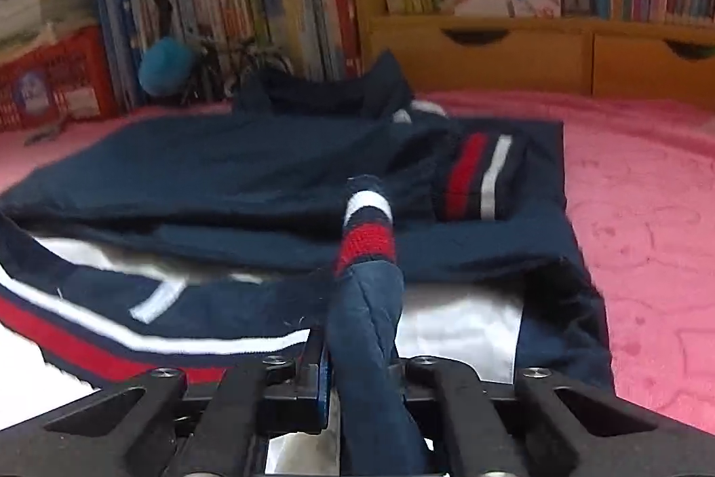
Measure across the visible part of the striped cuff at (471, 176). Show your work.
Actual span ~ 4.4 cm
Edges: (446, 171), (513, 185)
Apparent span = sqrt((513 - 446)**2 + (185 - 171)**2) = 68 px
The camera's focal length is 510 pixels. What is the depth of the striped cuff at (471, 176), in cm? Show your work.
Depth = focal length * actual span / apparent span = 510 * 4.4 / 68 = 33.0 cm
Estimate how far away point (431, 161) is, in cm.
33.5
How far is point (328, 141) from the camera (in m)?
0.390
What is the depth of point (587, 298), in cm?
21.0
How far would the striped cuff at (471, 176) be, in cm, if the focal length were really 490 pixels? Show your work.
Depth = focal length * actual span / apparent span = 490 * 4.4 / 68 = 31.7 cm
